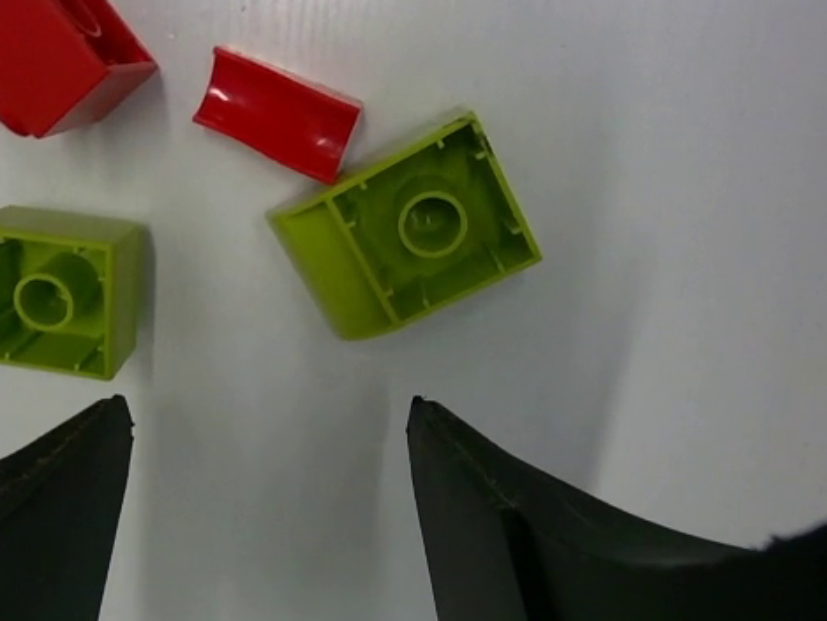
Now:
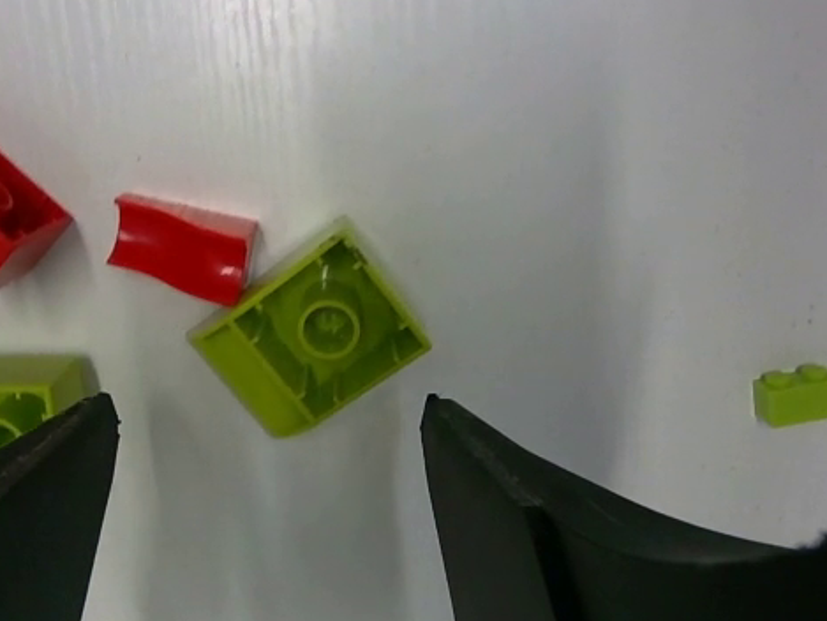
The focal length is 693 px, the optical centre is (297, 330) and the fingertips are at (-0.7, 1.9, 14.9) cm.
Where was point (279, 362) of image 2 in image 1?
[370, 253]
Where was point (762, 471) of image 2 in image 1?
out of view
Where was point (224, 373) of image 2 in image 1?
[300, 260]
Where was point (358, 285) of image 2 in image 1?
[466, 183]
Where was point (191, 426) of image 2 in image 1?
[248, 317]
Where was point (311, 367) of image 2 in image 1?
[400, 266]
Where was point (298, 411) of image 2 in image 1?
[382, 311]
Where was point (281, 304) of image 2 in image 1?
[383, 189]
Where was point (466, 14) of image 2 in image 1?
out of view
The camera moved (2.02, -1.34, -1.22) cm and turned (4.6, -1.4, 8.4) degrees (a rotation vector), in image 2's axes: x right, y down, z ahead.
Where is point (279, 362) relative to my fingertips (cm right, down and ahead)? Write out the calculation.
In image 1: (370, 253)
Lens distortion: small
Corrected for the turn = (370, 253) rotated by (-4.6, 1.4, -8.4) degrees = (379, 298)
Shift in x = 379 − 279 = 100 px
Pixels from centre = 379 − 297 = 82 px
Depth = (focal length × move right − pixels from centre × move ahead) / shift = (693 × 2.02 − 82 × (-1.22)) / 100 = (1399.86 − (-100.04)) / 100 = 1499.9 / 100 = 15.0 cm
Right of the camera = (x − centre x) × depth / focal length = (279 − 297) × 15.0 / 693 = -0.4 cm
Down from the camera = (y − centre y) × depth / focal length = (362 − 330) × 15.0 / 693 = 0.7 cm
From the fingertips = (right, down, depth) − fingertips = (-0.4, 0.7, 15.0) − (-0.7, 1.9, 14.9) = (0.3, -1.2, 0.1) cm
Is that point where the fingertips would close? maybe
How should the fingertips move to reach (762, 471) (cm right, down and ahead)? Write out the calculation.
In image 1: out of view, so can't triangulate
Depth ≈ 17.2 cm
Right of the camera ≈ 11.7 cm
Down from the camera ≈ 3.5 cm
From the fingertips = (right, down, depth) − fingertips = (11.7, 3.5, 17.2) − (-0.7, 1.9, 14.9) = (12.4, 1.6, 2.3) cm
Is that point where the fingertips would close? no
